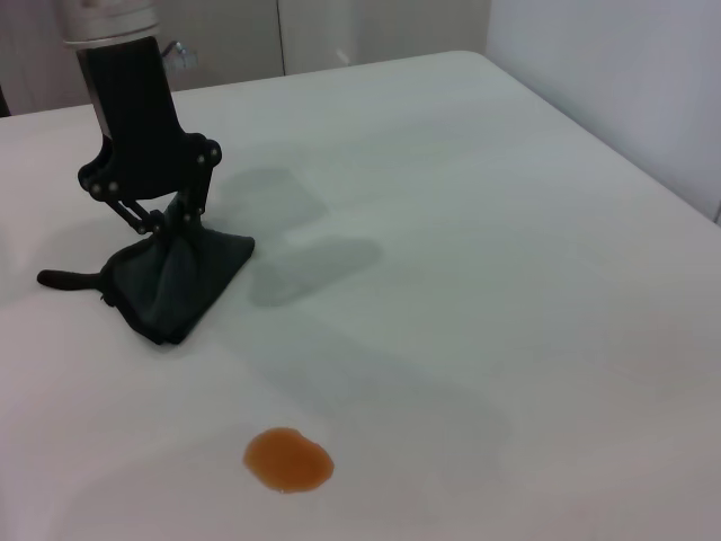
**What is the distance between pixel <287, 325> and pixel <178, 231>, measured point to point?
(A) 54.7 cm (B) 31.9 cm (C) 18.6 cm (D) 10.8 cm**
D

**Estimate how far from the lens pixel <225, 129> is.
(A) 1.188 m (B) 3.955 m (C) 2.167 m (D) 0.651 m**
D

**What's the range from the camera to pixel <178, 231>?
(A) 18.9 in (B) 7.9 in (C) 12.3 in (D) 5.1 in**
A

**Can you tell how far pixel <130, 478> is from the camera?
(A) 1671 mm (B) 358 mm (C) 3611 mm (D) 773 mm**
B

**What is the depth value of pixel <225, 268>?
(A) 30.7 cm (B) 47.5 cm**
B

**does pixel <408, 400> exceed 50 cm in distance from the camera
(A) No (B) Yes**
A

